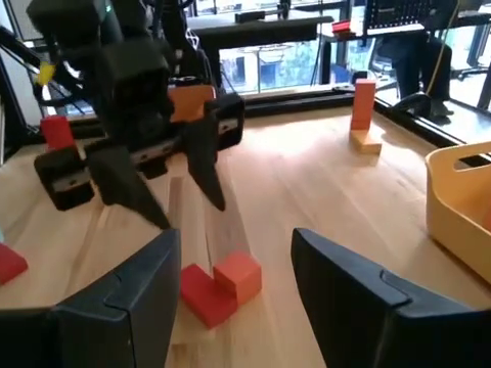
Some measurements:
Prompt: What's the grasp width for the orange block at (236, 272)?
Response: about 4.1 cm

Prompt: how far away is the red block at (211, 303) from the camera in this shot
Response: about 27.4 cm

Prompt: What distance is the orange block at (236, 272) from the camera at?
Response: about 28.3 cm

